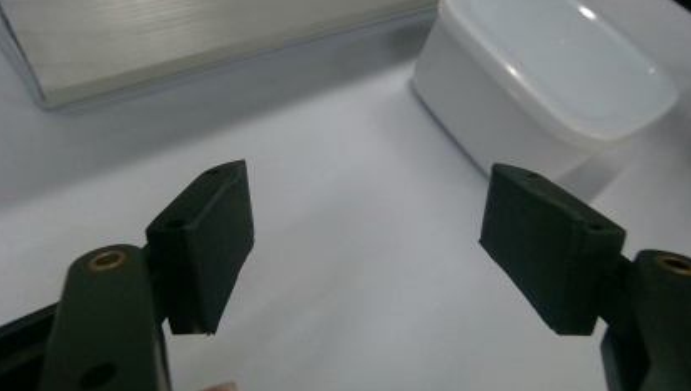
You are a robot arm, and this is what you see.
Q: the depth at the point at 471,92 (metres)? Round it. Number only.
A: 0.21
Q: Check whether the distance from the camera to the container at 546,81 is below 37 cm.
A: yes
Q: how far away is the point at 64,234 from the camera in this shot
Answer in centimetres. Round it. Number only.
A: 16
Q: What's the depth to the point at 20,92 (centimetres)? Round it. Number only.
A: 18
